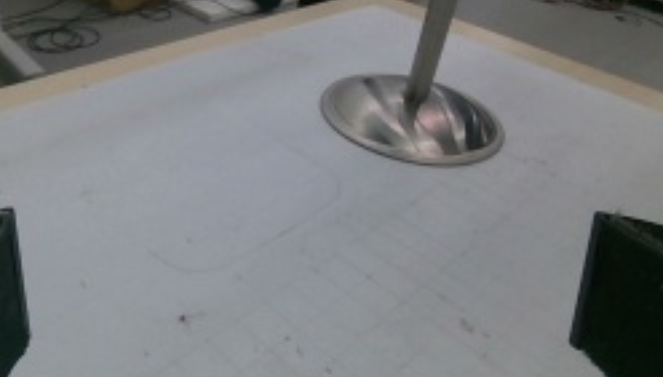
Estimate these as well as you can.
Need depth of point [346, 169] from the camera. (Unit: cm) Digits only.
41.8
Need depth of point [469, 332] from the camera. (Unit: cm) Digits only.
31.0
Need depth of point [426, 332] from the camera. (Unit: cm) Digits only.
30.5
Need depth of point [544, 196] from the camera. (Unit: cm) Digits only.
43.2
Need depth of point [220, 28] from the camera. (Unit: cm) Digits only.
228.9
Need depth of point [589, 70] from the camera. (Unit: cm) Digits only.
66.9
